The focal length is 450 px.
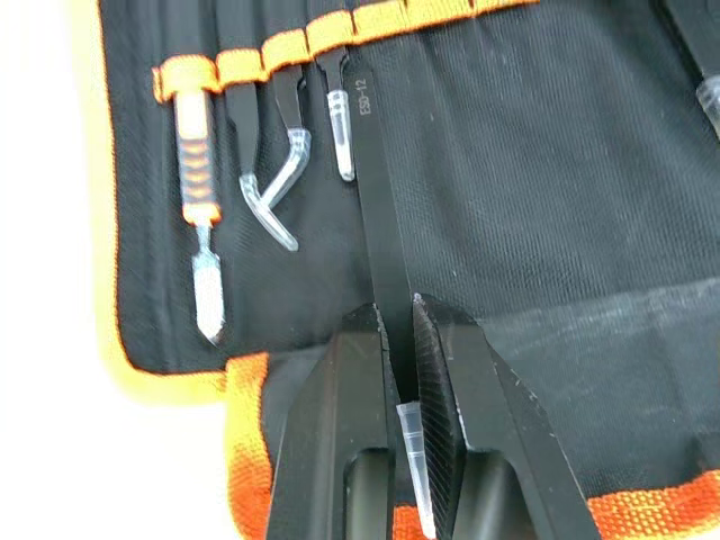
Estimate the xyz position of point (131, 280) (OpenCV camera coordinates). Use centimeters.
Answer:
(-6.2, 0.3, 12.0)

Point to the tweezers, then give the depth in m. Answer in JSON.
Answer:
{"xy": [377, 226], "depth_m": 0.112}

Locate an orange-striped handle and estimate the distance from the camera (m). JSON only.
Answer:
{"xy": [197, 135], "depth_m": 0.122}

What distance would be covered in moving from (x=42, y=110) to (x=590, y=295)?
0.164 metres

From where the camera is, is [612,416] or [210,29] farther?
[210,29]

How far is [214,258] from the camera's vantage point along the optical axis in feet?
0.391

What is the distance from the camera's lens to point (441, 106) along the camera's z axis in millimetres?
121

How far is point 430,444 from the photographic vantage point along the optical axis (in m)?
0.076

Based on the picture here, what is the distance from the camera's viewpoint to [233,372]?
11.2cm

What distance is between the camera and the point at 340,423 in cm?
6.1

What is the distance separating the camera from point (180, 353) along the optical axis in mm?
116

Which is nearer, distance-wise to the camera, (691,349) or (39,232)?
(691,349)

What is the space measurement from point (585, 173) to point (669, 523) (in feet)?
0.267

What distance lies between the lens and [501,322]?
0.109 m

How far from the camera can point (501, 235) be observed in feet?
0.361

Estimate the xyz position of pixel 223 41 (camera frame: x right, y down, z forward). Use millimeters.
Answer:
(-40, -67, 128)

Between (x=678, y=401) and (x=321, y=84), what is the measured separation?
0.396ft
